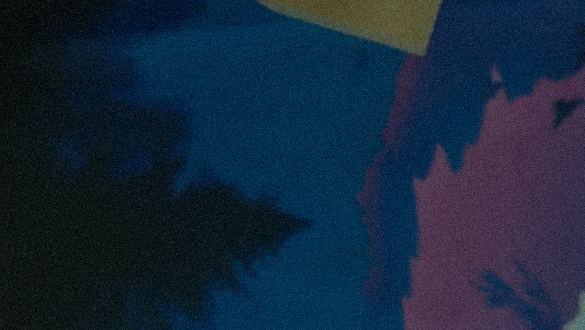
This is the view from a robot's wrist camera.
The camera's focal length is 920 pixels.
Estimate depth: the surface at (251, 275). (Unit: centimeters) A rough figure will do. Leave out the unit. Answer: 35
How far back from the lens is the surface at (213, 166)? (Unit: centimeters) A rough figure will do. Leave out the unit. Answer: 35
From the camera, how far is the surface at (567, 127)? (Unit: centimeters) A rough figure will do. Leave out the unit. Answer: 33
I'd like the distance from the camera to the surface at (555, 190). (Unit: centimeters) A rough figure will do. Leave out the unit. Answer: 33
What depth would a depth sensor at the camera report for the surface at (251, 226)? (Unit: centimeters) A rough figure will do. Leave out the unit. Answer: 35
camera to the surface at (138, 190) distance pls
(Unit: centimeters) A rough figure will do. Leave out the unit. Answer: 35
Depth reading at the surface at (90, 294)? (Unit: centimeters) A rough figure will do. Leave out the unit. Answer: 35
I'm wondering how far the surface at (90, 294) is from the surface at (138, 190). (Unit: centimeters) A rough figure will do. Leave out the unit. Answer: 4
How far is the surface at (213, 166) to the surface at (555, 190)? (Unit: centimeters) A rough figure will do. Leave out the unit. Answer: 13
